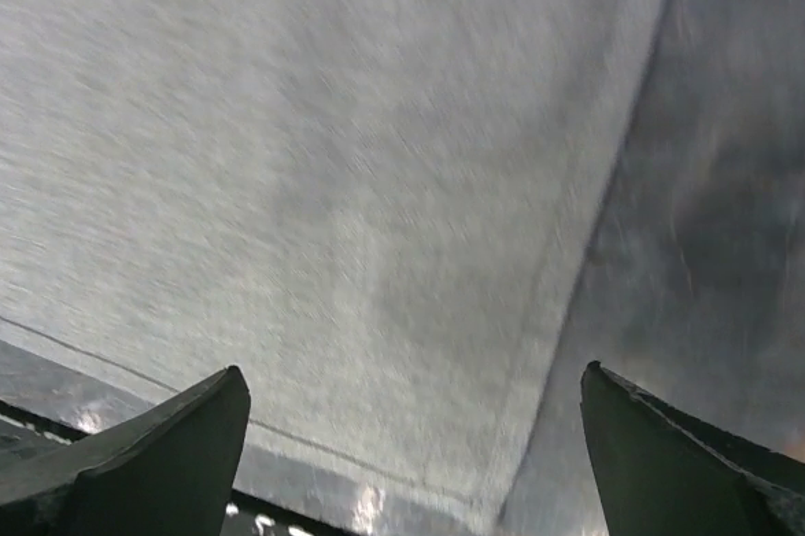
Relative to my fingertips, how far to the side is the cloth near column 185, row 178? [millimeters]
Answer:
For the cloth near column 185, row 178: 76 mm to the left.
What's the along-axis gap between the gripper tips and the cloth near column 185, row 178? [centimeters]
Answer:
Around 7.8 cm to go.
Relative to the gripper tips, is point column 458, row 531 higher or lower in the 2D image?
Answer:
Point column 458, row 531 is lower in the 2D image.
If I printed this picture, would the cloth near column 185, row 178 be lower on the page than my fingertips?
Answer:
No.
